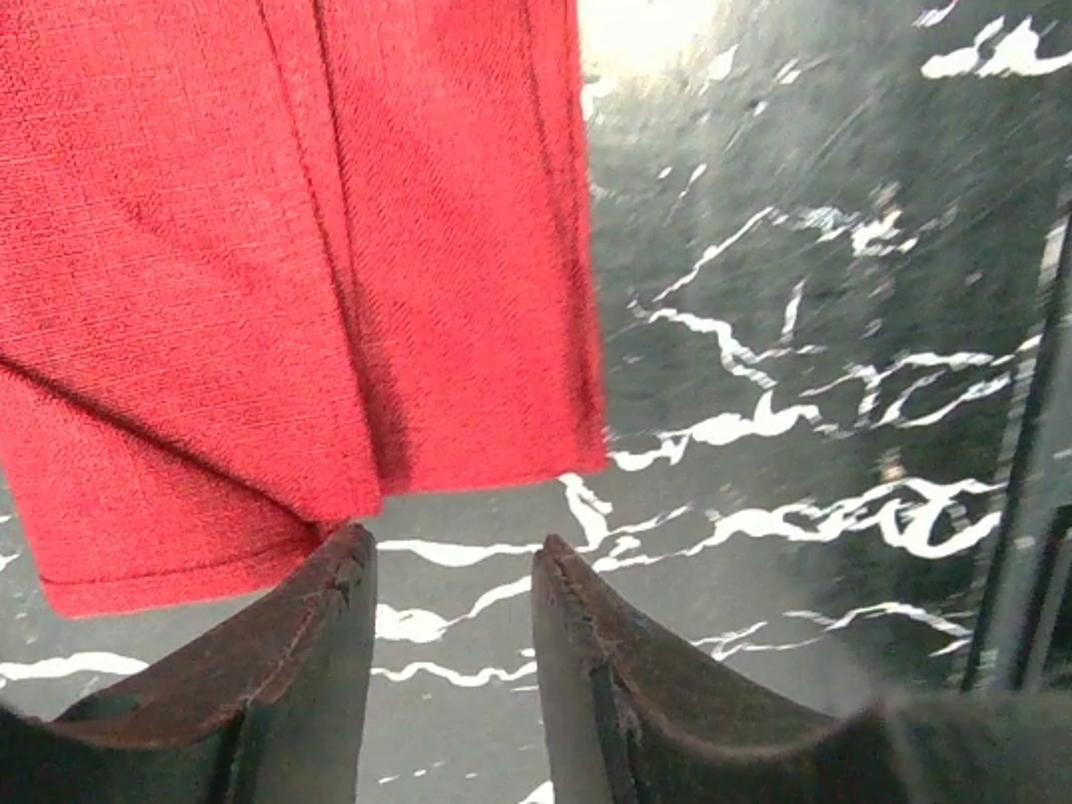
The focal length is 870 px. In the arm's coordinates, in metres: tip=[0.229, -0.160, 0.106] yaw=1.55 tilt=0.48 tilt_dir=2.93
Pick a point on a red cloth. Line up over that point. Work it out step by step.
Red cloth: at (246, 146)
Spot straight below the gripper: (422, 385)
Offset right in the image ~ -0.040 m
Offset up in the image ~ 0.059 m
Image right, in the arm's axes = (cos(yaw), sin(yaw)) = (cos(1.55), sin(1.55)) = (0.021, 1.000)
Image up, in the arm's axes = (-sin(yaw), cos(yaw)) = (-1.000, 0.021)
Move = offset right * image right + offset up * image up = -0.040 * (0.021, 1.000) + 0.059 * (-1.000, 0.021) = (-0.060, -0.039) m
Target = tip + move = (0.229, -0.160) + (-0.060, -0.039) = (0.169, -0.199) m
Length of the move = sqrt((-0.060)**2 + (-0.039)**2) = 0.072 m
Already lined up (within 0.02 m)? 0.072 >= 0.02, so no
